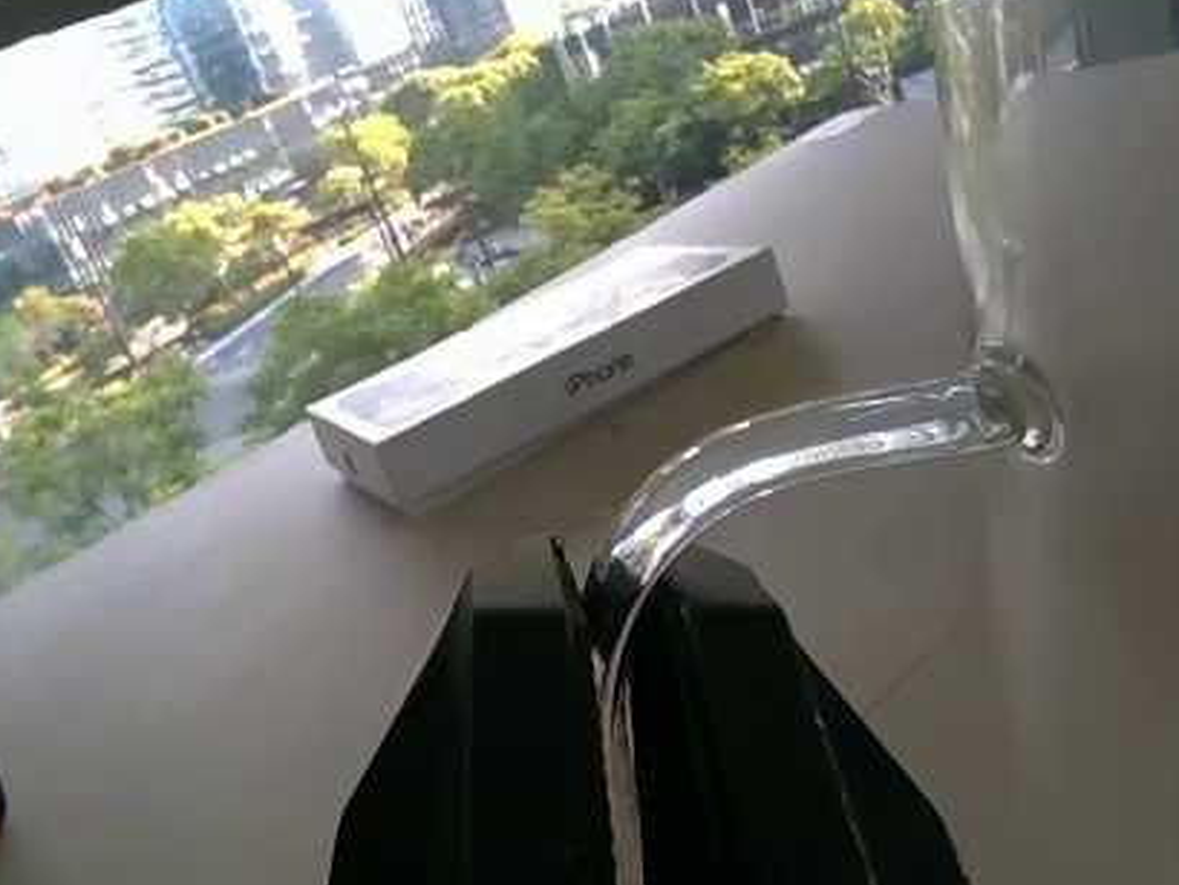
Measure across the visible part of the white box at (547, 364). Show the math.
Actual size ≈ 19.2 cm
Edge pixels: (340, 473), (767, 251)
Apparent size = sqrt((767 - 340)^2 + (473 - 251)^2) = 481 px
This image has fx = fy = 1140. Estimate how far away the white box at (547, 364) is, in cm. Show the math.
Distance = focal length * actual size / apparent size = 1140 * 19.2 / 481 = 45.5 cm
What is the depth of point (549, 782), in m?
0.07
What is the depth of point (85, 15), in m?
0.54
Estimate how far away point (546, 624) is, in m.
0.08
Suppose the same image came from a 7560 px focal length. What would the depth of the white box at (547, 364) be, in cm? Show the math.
Distance = focal length * actual size / apparent size = 7560 * 19.2 / 481 = 301.8 cm
